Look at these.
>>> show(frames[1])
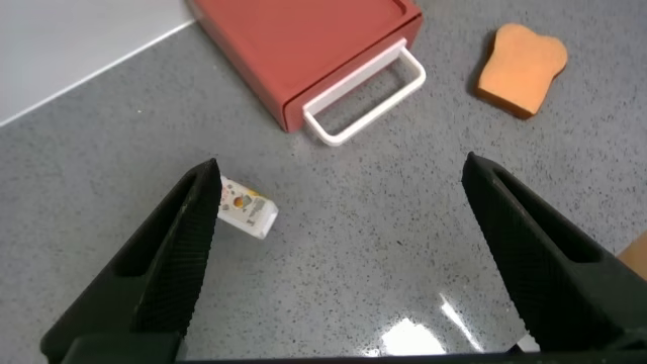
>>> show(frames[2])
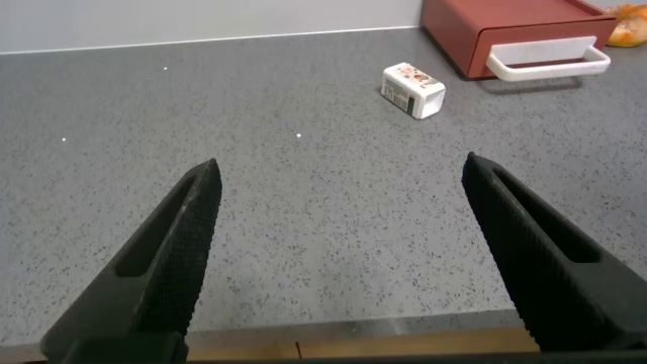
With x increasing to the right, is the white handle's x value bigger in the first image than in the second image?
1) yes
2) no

2)

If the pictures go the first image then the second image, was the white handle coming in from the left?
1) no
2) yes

2)

